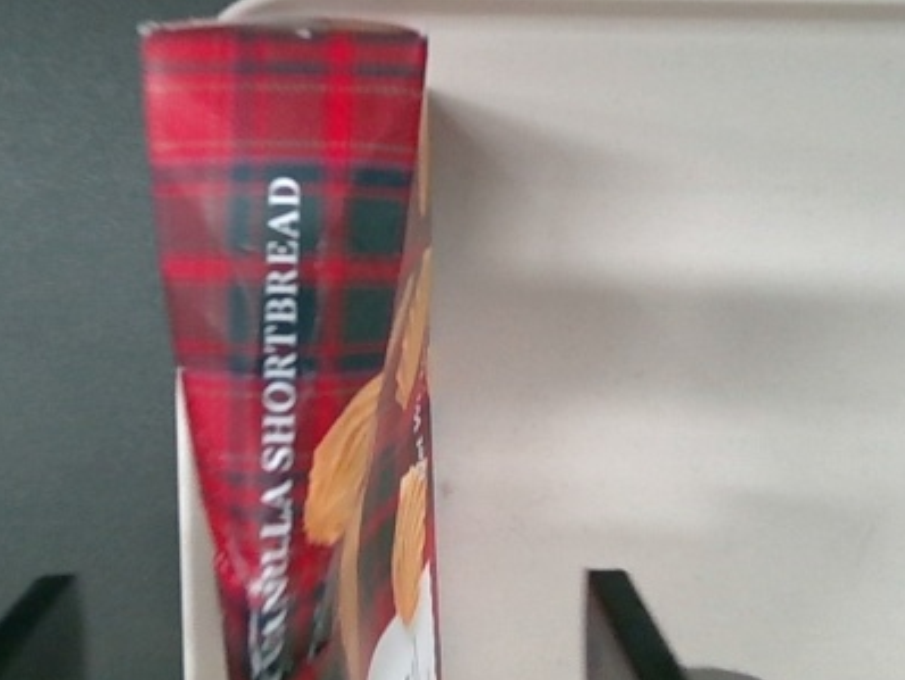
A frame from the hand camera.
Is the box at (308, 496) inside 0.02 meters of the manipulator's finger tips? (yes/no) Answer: no
